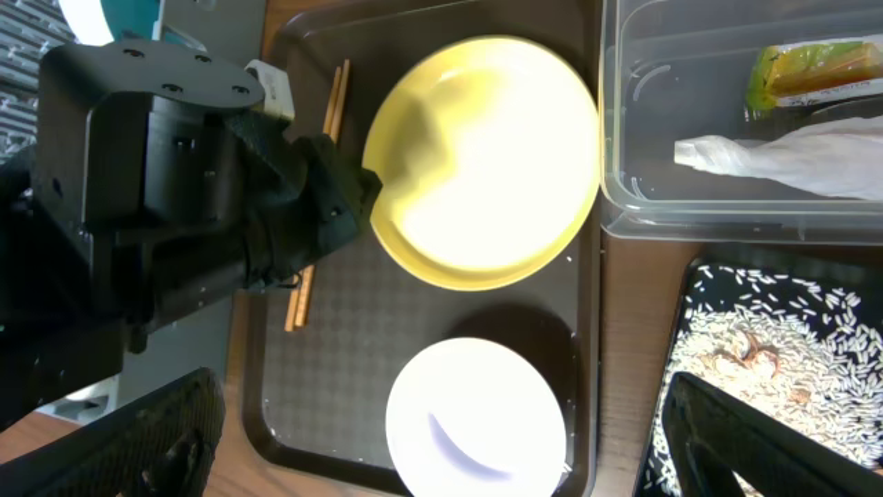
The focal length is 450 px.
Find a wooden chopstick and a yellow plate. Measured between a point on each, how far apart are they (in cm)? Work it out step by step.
Wooden chopstick: pixel (298, 301), depth ~ 38.9 cm
Yellow plate: pixel (483, 152), depth ~ 34.6 cm
Difference in the image plane ~ 19.7 cm
Depth difference = 38.9 - 34.6 = 4.3 cm
Distance = sqrt(difference in the image plane**2 + depth difference**2) = sqrt(19.7**2 + 4.3**2) = 20.2 cm
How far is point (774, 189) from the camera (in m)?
0.273
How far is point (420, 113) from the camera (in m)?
0.370
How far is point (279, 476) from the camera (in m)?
0.386
